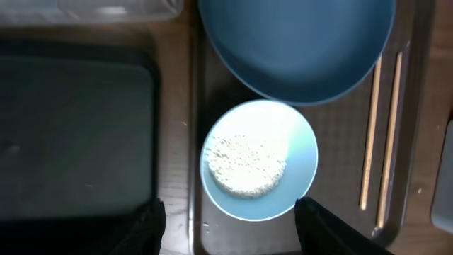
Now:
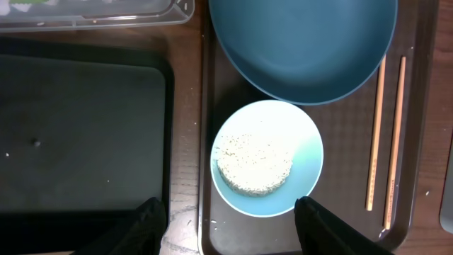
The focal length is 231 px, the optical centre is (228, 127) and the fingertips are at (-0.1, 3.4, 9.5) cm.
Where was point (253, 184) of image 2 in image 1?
[245, 186]
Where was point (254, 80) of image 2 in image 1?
[245, 78]
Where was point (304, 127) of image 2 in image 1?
[297, 126]
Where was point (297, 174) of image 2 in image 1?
[291, 175]
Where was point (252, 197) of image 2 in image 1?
[245, 200]
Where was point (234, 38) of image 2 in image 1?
[226, 35]
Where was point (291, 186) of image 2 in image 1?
[285, 188]
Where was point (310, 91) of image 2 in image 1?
[304, 89]
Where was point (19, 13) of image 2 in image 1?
out of view
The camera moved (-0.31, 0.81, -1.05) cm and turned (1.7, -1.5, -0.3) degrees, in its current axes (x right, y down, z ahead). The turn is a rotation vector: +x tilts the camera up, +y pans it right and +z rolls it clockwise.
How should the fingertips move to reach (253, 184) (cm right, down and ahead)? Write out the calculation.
Match in image 1: (245, 186)
Lens distortion: small
Corrected for the turn = (245, 186) rotated by (-1.7, 1.5, 0.3) degrees = (251, 194)
Parallax in y = 194 - 184 = 10 px
Pixels from centre = 194 - 127 = 67 px
Depth = (focal length × move down - pixels from centre × move ahead) / parallax = (231 × 0.81 - 67 × (-1.05)) / 10 = (187.11 - (-70.35)) / 10 = 257.46 / 10 = 25.7 cm
Right of the camera = (x - centre x) × depth / focal length = (253 - 228) × 25.7 / 231 = 2.8 cm
Down from the camera = (y - centre y) × depth / focal length = (184 - 127) × 25.7 / 231 = 6.3 cm
From the fingertips = (right, down, depth) - fingertips = (2.8, 6.3, 25.7) - (-0.1, 3.4, 9.5) = (2.9, 2.9, 16.2) cm
Would closing now pinch that exact spot? no
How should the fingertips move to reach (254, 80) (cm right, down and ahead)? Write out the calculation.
Match in image 1: (245, 78)
Lens distortion: small
Corrected for the turn = (245, 78) rotated by (-1.7, 1.5, 0.3) degrees = (251, 85)
Parallax in y = 85 - 80 = 5 px, too small to triangulate
Depth ≈ 22.9 cm
Right of the camera = (x - centre x) × depth / focal length = (254 - 228) × 22.9 / 231 = 2.6 cm
Down from the camera = (y - centre y) × depth / focal length = (80 - 127) × 22.9 / 231 = -4.7 cm
From the fingertips = (right, down, depth) - fingertips = (2.6, -4.7, 22.9) - (-0.1, 3.4, 9.5) = (2.7, -8.1, 13.4) cm
Would closing now pinch that exact spot? no
